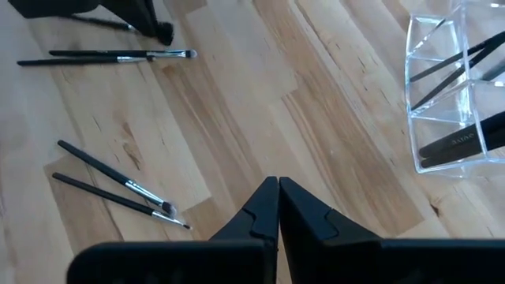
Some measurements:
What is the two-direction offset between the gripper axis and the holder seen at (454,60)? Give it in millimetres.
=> It's 181 millimetres right and 44 millimetres up.
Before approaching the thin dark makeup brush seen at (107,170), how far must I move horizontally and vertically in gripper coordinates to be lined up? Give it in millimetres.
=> You'd move 153 millimetres left and 54 millimetres down.
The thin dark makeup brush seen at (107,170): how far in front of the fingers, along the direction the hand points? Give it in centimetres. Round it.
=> Around 12 centimetres forward.
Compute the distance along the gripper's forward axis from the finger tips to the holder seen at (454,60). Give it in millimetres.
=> Looks like 162 millimetres.
